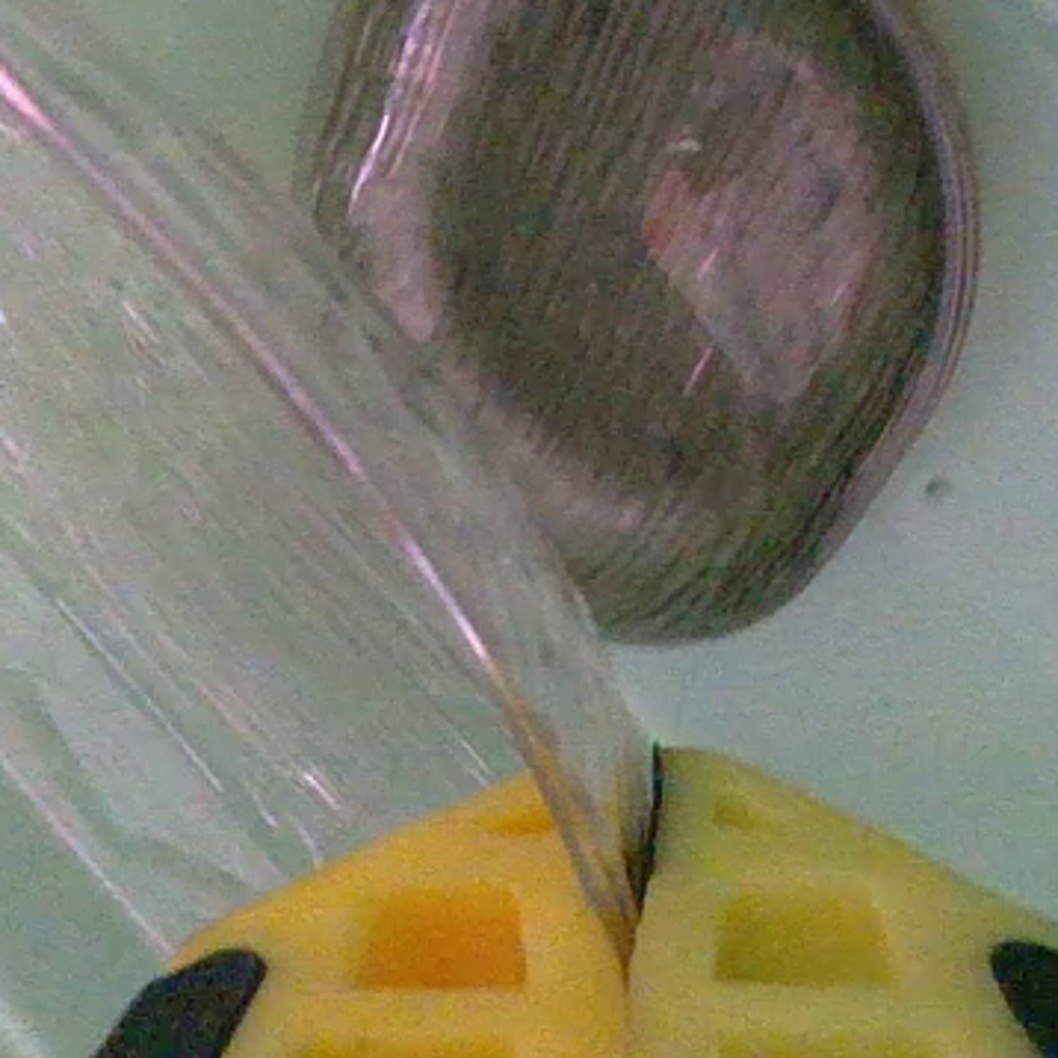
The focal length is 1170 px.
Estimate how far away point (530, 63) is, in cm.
22.9
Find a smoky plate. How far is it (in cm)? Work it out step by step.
Pixel: (636, 158)
Endpoints: (428, 358), (912, 19)
Size in the image = sqrt((912 - 428)**2 + (358 - 19)**2) = 591 px
Real size ~ 12.4 cm
Depth = focal length * real size / size in the image = 1170 * 12.4 / 591 = 24.5 cm
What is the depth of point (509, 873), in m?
0.07
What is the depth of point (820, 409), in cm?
21.6
